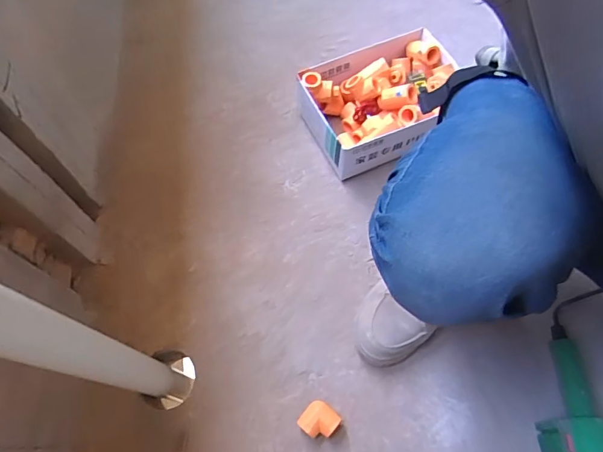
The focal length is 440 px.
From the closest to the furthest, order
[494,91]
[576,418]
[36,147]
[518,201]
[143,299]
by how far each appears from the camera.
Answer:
[518,201] → [494,91] → [576,418] → [36,147] → [143,299]

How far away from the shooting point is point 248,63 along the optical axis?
3.201 ft

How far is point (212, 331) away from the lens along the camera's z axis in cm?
73.2

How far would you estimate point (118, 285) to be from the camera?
2.500 ft

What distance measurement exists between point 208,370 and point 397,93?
1.873ft

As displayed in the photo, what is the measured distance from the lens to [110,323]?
739mm

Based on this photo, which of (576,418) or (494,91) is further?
(576,418)

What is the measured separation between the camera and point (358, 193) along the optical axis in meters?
0.838

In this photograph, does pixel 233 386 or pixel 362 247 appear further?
pixel 362 247

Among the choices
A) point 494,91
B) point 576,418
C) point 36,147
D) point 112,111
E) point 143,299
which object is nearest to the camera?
point 494,91

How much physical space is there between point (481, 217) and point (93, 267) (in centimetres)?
70.1

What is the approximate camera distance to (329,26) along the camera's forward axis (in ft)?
3.256

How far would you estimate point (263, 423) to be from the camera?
675 millimetres

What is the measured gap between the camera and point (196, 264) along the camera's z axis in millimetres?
786

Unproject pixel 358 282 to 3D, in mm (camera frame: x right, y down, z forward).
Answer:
(98, 97, 762)

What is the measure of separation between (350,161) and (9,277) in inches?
21.06

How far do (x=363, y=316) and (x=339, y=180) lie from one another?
0.894 ft

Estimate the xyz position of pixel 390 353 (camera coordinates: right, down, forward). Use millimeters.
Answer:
(133, 191, 665)

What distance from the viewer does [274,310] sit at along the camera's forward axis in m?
0.747

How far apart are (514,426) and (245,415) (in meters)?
0.405

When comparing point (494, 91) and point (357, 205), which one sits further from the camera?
point (357, 205)

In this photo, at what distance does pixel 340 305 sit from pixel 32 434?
0.465m

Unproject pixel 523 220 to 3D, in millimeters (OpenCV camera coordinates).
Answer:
(137, -3, 273)
